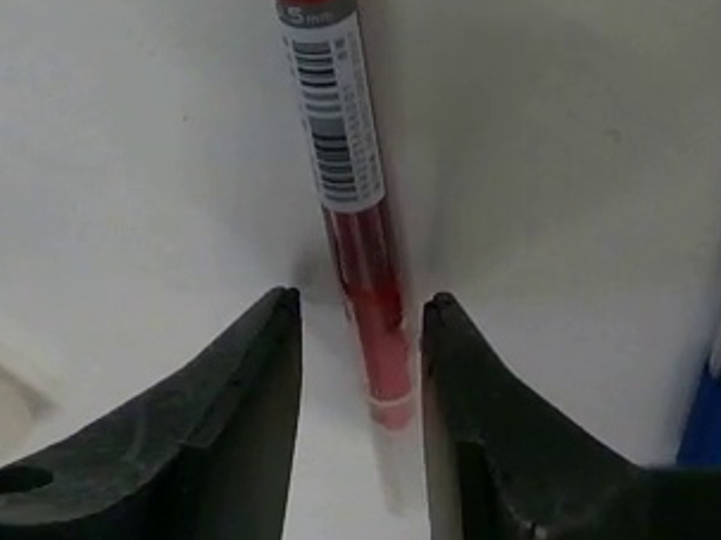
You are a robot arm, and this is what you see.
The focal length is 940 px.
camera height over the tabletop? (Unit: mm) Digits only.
101
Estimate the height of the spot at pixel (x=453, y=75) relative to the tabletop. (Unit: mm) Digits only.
0
